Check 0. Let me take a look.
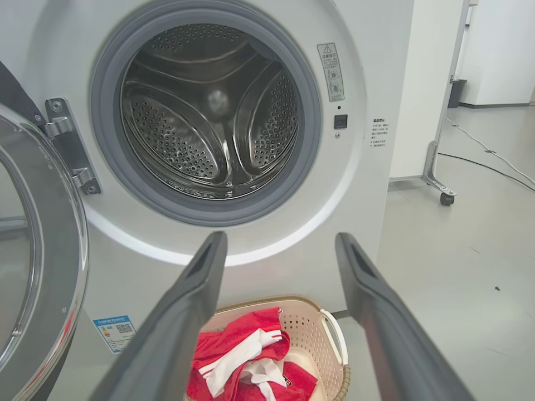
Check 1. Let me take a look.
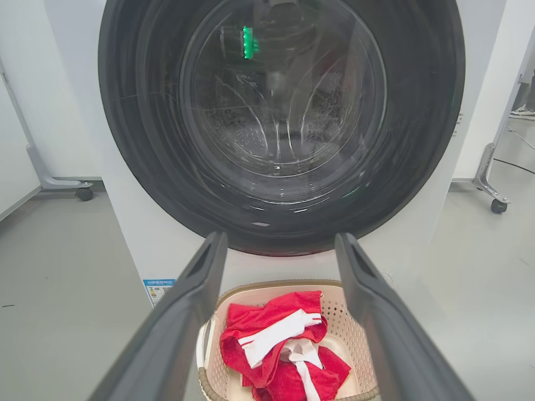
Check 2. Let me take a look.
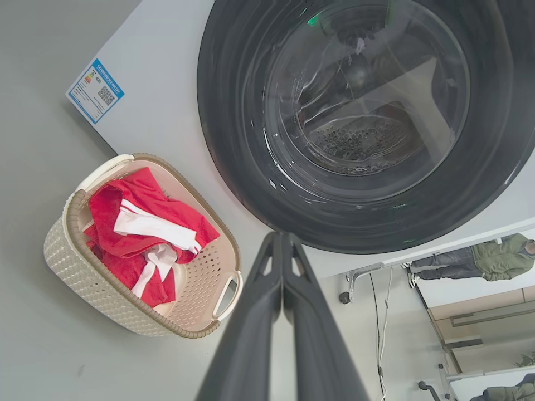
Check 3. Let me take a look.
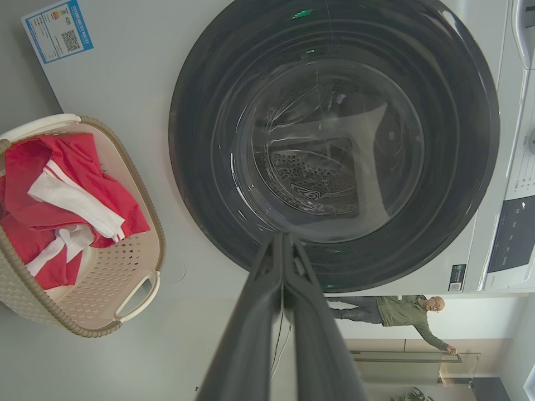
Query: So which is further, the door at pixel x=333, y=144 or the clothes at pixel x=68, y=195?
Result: the door
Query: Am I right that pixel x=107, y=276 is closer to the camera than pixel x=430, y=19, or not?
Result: no
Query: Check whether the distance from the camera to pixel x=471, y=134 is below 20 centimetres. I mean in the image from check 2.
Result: no
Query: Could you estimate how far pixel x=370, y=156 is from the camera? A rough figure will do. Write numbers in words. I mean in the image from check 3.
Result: thirty-six centimetres
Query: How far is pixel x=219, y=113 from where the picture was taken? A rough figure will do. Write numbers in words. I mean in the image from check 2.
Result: thirty-five centimetres
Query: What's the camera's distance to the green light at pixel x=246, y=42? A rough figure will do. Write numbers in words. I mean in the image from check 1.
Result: thirty-six centimetres
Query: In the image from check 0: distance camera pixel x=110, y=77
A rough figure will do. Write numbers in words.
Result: thirty-five centimetres
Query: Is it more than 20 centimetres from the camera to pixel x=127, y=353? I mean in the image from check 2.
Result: yes
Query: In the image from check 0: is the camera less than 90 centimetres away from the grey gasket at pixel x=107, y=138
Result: yes
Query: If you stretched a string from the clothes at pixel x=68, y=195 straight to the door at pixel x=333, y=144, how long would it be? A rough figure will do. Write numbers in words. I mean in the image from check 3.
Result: thirty-two centimetres
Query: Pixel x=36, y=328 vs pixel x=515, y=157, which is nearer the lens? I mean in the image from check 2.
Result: pixel x=515, y=157
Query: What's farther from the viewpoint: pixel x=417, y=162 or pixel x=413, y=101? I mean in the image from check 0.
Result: pixel x=417, y=162
